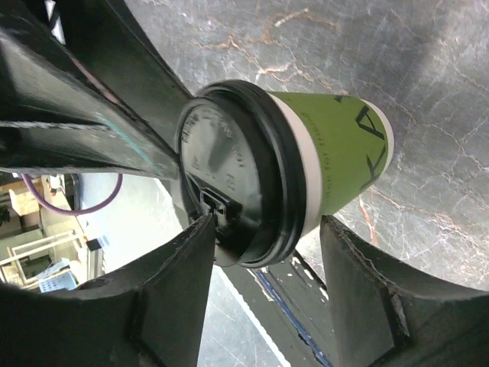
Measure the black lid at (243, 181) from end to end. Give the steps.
Actual size ~ 8.2 cm
Edges: (223, 82), (260, 265)
Size in the image = sqrt((260 - 223)**2 + (265 - 82)**2) = 187 px
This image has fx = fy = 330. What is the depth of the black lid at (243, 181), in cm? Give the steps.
Distance = focal length * actual size / size in the image = 330 * 8.2 / 187 = 14.5 cm
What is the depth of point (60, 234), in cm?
413.1
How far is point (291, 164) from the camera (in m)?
0.13
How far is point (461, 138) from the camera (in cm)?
18.4
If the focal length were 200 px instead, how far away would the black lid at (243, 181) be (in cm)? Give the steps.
Distance = focal length * actual size / size in the image = 200 * 8.2 / 187 = 8.8 cm
